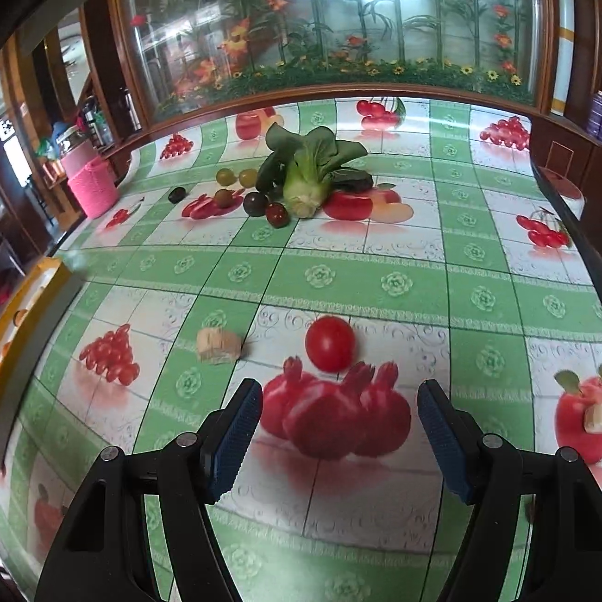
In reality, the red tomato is 2.9 centimetres wide.
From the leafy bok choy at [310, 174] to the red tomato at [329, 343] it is 17.7 centimetres.
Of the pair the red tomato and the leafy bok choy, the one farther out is the leafy bok choy.
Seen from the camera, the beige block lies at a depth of 15.4 centimetres.
